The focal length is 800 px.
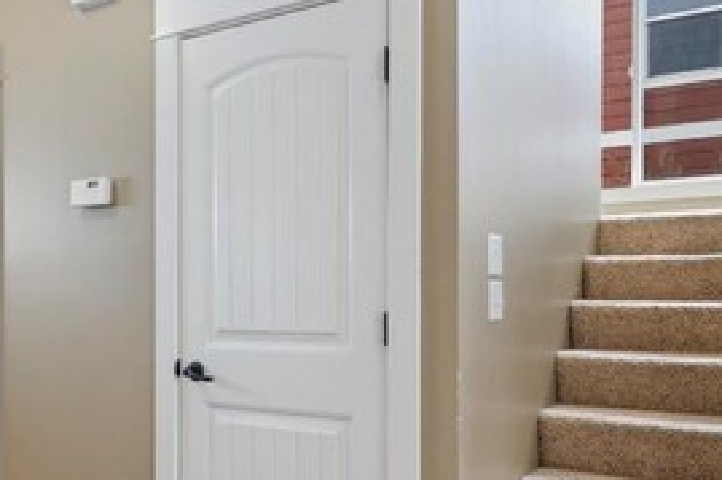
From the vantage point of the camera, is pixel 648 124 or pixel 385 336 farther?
pixel 648 124

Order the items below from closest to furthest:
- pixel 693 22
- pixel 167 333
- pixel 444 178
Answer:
pixel 444 178 < pixel 167 333 < pixel 693 22

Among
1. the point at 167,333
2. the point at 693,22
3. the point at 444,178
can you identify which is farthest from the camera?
the point at 693,22

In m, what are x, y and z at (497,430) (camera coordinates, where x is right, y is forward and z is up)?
(0.40, 2.46, -0.58)

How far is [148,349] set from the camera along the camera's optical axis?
8.97 ft

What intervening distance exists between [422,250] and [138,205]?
3.67ft

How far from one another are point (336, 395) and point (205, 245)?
695 mm

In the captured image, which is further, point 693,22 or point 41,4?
point 693,22

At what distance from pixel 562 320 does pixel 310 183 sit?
4.39 ft

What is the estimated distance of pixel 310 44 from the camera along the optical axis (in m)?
2.49

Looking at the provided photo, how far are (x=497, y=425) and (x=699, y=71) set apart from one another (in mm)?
3476

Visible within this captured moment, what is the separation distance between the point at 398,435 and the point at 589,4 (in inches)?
99.2

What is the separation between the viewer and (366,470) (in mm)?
2304

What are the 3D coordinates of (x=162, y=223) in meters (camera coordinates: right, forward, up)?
(-0.70, 2.71, 0.05)

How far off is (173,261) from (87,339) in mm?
532

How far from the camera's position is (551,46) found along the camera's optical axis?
10.6 feet

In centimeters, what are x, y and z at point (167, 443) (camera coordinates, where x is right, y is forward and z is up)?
(-67, 264, -71)

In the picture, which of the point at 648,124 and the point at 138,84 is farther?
the point at 648,124

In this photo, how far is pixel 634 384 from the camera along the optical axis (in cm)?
300

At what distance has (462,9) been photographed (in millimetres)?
2321

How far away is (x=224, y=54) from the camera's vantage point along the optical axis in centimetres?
264

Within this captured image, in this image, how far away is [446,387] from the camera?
7.27 ft

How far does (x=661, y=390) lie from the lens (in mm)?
2951
